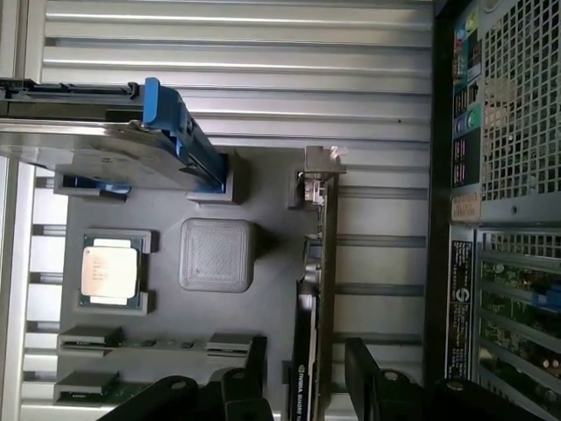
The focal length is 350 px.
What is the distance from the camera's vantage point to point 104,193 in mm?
249

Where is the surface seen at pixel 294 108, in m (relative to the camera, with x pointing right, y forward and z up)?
(0.012, 0.288, 0.089)

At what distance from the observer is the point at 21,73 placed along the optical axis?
0.972ft

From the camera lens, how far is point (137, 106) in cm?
12.8

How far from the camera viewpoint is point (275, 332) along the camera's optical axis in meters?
0.273

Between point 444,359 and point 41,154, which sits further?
point 444,359

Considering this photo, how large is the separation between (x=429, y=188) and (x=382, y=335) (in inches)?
4.86

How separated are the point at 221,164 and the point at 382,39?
17.9 cm

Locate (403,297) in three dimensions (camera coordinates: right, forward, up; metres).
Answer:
(0.101, 0.279, -0.067)

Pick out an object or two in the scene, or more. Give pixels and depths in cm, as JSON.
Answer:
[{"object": "processor chip", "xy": [109, 273], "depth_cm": 26.0}, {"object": "gpu", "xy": [317, 262], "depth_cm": 20.3}, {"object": "grey fixture", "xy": [263, 175], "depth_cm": 28.0}]

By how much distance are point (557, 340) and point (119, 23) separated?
0.381 metres

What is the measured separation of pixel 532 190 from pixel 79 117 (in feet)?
0.705

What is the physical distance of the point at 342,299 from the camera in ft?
0.918

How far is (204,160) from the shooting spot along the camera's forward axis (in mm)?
193

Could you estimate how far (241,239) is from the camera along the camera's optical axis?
0.447 feet

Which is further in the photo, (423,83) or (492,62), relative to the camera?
(423,83)

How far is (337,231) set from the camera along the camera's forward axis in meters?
0.282
